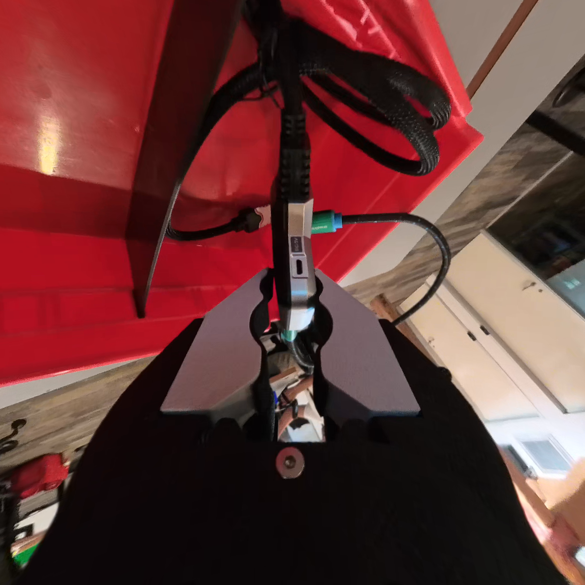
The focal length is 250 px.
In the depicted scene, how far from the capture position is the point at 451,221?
2528mm

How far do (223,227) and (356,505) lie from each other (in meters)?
0.206

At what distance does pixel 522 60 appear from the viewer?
248 millimetres

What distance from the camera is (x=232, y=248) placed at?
0.871 ft

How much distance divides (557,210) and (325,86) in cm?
417.2

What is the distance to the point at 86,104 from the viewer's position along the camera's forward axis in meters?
0.131

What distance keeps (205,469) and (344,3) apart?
0.497 ft

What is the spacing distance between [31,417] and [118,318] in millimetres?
2600

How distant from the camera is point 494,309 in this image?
351.0cm

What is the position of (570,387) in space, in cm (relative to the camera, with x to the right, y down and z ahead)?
(341.8, 116.4, 302.0)

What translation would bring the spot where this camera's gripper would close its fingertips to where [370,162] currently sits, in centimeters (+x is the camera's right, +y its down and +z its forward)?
(6.0, -8.6, 3.5)

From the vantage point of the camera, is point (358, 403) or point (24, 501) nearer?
point (358, 403)

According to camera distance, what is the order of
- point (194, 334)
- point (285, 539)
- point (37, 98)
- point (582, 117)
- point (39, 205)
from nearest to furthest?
point (285, 539) → point (194, 334) → point (37, 98) → point (39, 205) → point (582, 117)

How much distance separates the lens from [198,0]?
94 millimetres

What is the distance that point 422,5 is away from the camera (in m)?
0.077

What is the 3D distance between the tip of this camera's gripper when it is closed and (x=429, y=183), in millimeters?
110

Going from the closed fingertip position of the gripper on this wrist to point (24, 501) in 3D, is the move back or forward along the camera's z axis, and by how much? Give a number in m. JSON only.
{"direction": "forward", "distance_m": 2.710}

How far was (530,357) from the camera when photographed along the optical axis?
3298mm

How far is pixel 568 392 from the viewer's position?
305.3cm

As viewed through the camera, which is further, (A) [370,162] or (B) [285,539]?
(A) [370,162]

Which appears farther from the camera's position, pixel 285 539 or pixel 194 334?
pixel 194 334

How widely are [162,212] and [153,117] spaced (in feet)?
0.189

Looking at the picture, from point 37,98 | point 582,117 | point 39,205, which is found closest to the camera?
point 37,98

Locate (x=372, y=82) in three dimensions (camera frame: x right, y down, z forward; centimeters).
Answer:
(3.0, -7.9, 9.2)

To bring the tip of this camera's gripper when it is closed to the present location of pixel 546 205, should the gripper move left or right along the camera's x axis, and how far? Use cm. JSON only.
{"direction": "right", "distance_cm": 298.4}

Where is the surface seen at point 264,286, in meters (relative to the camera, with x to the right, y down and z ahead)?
(-0.014, -0.003, 0.119)

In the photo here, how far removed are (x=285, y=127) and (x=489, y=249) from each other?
13.912 ft
